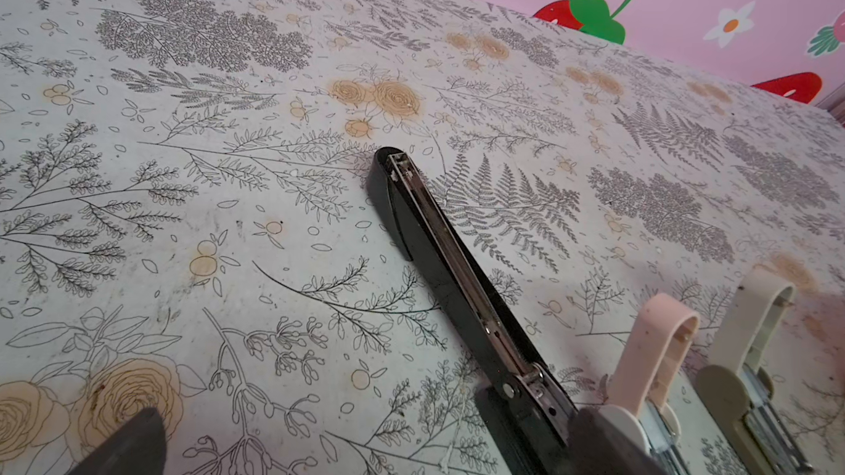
### What's the distance from my viewpoint to the stapler seen at column 734, row 384?
I'd estimate 0.230 metres.

### For alignment with the stapler seen at column 734, row 384, is a left correction of the hand required? True or false?
false

